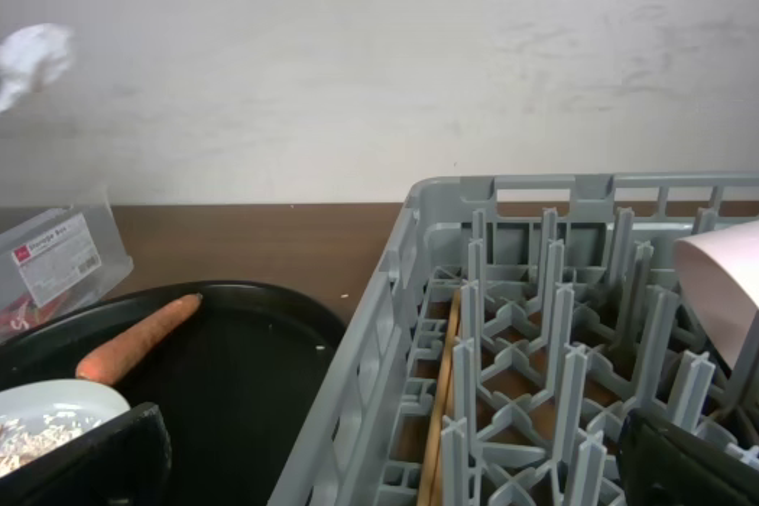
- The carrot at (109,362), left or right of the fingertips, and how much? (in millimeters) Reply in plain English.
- For the carrot at (109,362): 215 mm to the left.
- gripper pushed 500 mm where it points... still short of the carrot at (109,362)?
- No
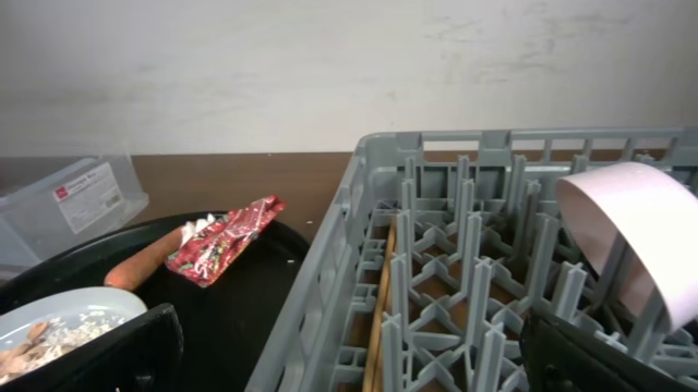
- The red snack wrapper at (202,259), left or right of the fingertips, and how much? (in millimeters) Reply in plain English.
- For the red snack wrapper: 151 mm to the left.
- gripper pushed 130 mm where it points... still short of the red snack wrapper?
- Yes
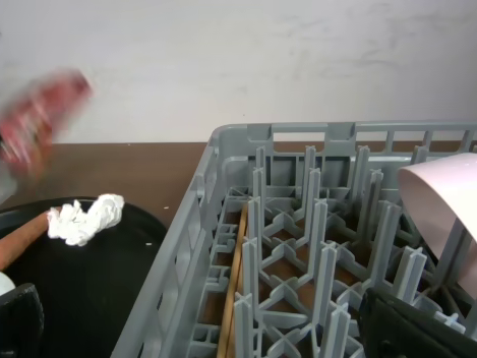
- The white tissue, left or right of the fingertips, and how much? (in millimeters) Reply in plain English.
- For the white tissue: 145 mm to the left.
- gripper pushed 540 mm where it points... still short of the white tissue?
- No
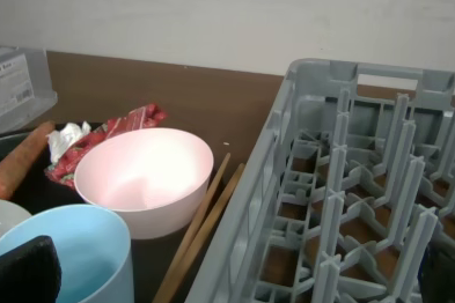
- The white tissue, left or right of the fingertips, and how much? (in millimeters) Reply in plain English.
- For the white tissue: 195 mm to the left.
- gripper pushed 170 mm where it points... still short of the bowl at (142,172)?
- Yes
